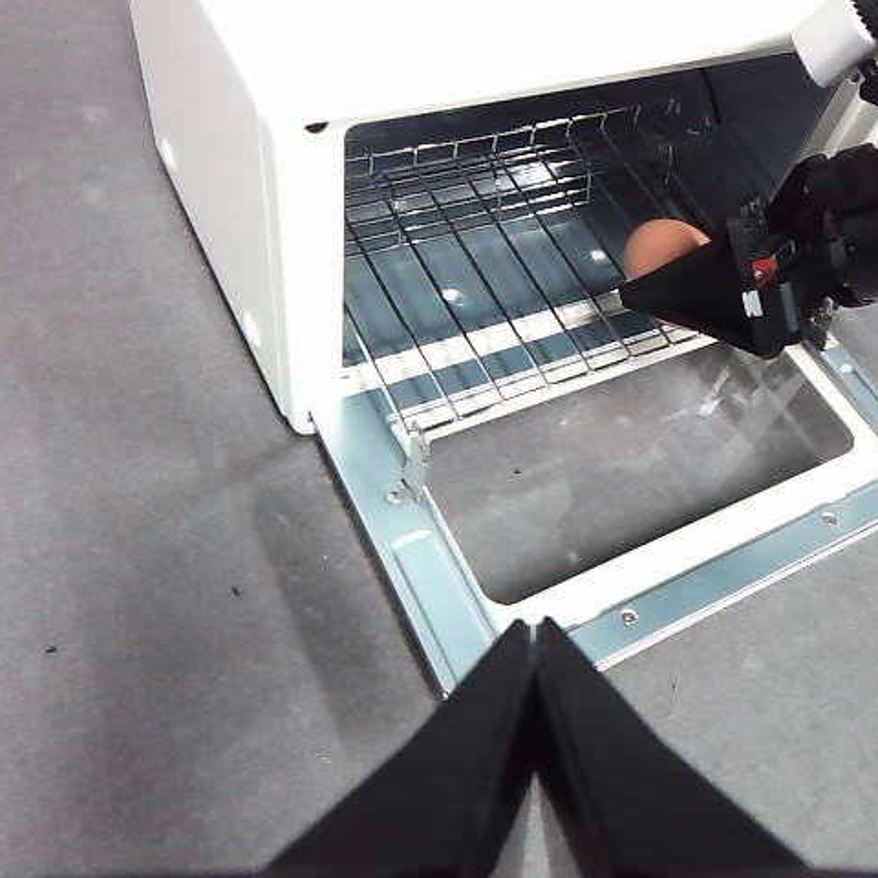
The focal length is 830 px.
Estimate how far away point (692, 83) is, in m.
0.507
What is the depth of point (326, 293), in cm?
31.4
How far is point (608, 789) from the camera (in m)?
0.075
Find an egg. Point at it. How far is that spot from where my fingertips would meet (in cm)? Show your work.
Where the fingertips would meet: pixel (541, 639), depth ~ 12.3 cm
Egg: pixel (657, 242), depth ~ 43.3 cm
Ahead = object depth - fingertip depth = 43.3 - 12.3 = 31.0 cm
Right of the fingertips ~ 6.3 cm
Down from the fingertips ~ -13.3 cm
Straight-line distance = sqrt(ahead**2 + right**2 + down**2) = sqrt(31.0**2 + 6.3**2 + (-13.3)**2) = 34.3 cm
